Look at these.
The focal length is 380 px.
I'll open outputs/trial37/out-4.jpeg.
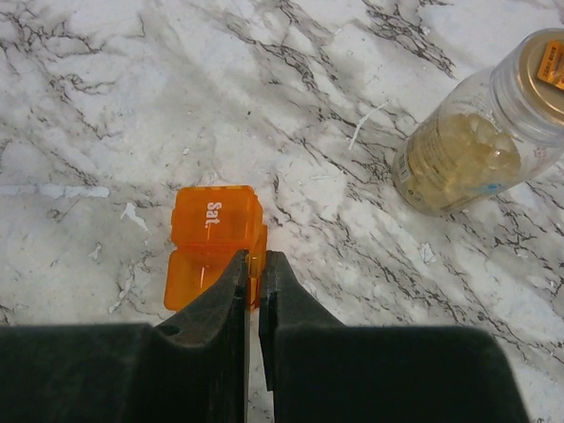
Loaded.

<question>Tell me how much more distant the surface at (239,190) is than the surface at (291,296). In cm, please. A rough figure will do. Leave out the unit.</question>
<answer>8</answer>
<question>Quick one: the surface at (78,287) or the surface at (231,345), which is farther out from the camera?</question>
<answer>surface at (78,287)</answer>
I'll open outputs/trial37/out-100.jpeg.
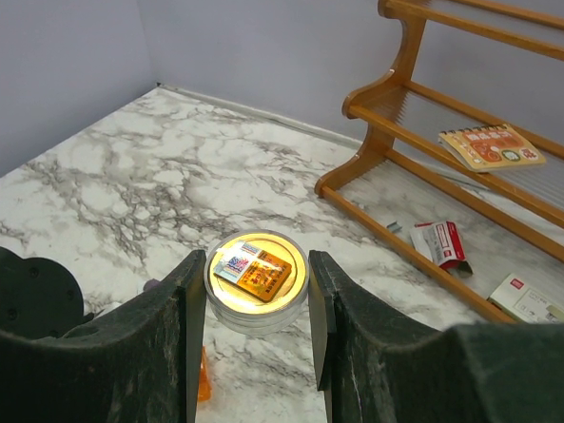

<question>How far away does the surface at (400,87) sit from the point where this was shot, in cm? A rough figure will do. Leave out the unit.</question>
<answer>59</answer>
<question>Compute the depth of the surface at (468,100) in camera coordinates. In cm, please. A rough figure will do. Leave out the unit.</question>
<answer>61</answer>
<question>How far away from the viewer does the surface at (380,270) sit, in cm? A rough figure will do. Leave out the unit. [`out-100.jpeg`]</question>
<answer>53</answer>
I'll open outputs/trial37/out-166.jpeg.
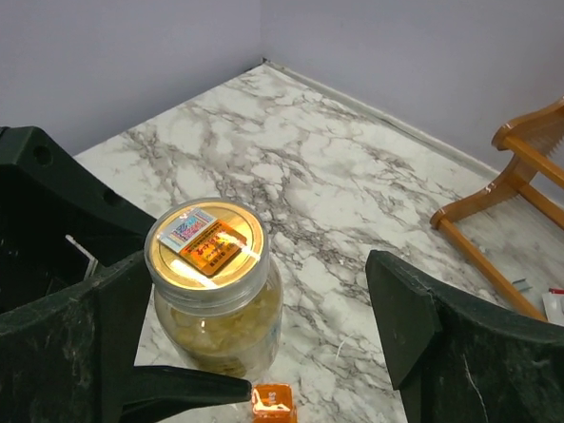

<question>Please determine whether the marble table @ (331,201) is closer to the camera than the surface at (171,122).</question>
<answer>Yes</answer>
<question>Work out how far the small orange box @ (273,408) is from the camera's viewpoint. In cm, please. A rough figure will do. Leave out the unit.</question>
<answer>36</answer>
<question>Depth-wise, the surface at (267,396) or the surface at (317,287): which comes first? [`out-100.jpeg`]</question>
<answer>surface at (317,287)</answer>
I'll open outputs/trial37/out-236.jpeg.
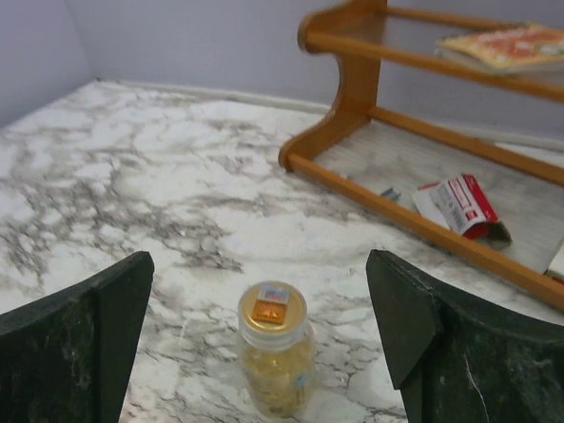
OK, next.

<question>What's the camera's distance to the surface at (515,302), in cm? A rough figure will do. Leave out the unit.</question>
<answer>31</answer>
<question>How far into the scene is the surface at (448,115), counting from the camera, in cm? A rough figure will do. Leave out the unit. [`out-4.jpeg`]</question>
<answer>16</answer>
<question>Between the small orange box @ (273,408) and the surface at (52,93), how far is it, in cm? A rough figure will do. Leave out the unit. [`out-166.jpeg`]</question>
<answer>57</answer>
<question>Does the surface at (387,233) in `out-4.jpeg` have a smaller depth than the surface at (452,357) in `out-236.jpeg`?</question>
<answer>No</answer>
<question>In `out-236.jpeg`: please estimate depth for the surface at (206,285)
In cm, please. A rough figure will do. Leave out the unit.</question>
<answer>35</answer>
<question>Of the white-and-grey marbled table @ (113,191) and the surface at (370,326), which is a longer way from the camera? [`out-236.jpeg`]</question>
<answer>white-and-grey marbled table @ (113,191)</answer>
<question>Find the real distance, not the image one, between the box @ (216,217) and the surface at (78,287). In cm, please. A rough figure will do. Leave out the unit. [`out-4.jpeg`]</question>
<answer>8</answer>
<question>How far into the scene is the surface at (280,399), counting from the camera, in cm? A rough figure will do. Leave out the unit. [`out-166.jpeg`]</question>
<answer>37</answer>
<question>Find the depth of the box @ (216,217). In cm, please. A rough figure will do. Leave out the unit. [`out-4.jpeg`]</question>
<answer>17</answer>
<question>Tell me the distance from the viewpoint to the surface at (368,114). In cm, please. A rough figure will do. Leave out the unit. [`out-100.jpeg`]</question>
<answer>52</answer>
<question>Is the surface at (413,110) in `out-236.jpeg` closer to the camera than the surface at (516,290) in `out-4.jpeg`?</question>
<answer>No</answer>
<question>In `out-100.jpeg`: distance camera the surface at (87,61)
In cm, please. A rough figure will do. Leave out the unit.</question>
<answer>77</answer>
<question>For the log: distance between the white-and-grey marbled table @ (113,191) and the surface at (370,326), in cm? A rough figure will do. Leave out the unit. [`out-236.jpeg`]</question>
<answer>35</answer>
